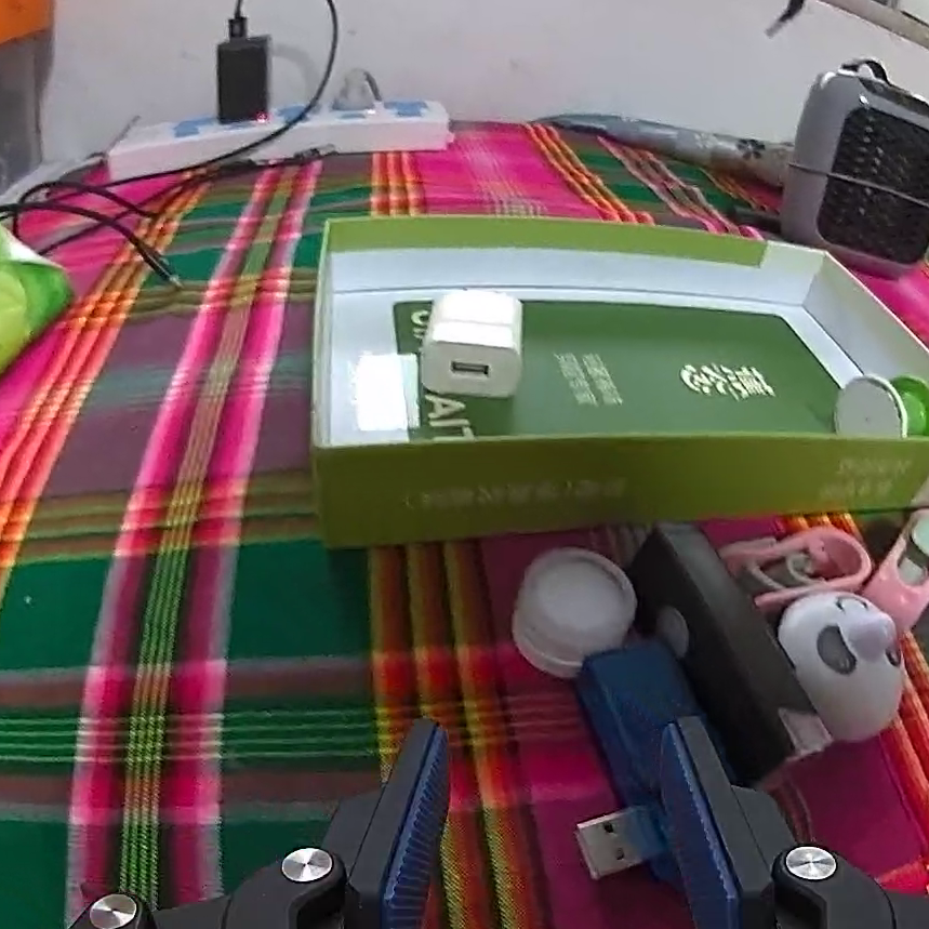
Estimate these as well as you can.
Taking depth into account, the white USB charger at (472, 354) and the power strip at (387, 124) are 31.6 cm apart.
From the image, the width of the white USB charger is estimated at 3.2 cm.
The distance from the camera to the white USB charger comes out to 20.9 cm.
